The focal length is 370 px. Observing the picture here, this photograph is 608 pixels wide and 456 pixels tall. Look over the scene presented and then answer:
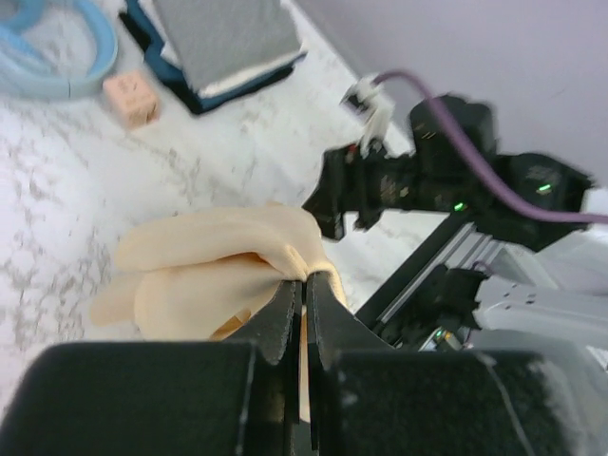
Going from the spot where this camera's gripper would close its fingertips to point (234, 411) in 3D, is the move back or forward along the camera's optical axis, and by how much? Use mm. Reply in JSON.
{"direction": "back", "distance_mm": 117}

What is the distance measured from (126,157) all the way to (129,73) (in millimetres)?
120

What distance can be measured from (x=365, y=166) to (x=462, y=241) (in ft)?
1.419

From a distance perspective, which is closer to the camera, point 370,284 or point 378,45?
point 370,284

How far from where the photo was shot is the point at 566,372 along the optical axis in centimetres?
73.2

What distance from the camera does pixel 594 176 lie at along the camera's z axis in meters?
0.621

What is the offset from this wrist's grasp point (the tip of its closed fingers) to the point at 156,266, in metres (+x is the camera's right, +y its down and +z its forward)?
(-0.072, -0.001, 0.028)

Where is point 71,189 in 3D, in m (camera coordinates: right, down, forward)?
(-0.333, -0.056, 0.517)

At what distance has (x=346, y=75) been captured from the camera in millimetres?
754

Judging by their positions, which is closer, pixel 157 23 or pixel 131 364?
pixel 131 364

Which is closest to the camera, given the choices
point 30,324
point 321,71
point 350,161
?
point 350,161

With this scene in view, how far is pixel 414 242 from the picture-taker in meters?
0.699

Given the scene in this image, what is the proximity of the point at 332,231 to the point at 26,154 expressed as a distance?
1.444ft

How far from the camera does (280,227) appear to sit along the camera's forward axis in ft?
0.484

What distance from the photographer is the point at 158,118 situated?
58.6cm

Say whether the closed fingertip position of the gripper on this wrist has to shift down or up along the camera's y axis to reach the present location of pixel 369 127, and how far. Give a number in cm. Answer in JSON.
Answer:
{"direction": "up", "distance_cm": 12.5}

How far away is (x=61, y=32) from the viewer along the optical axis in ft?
1.872

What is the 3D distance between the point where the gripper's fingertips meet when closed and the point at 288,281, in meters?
0.022

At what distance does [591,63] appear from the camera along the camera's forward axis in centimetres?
53.6

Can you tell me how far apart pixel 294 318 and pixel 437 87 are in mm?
742

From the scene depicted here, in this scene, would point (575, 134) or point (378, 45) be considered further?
point (378, 45)

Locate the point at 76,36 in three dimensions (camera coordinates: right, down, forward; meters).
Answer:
(-0.364, -0.301, 0.576)

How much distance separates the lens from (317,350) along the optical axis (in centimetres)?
7.3

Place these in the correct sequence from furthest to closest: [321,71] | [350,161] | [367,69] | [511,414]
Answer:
1. [367,69]
2. [321,71]
3. [350,161]
4. [511,414]

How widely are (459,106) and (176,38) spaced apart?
1.449 ft

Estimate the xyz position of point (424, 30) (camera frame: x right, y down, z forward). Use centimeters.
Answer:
(21.0, -36.4, 67.6)
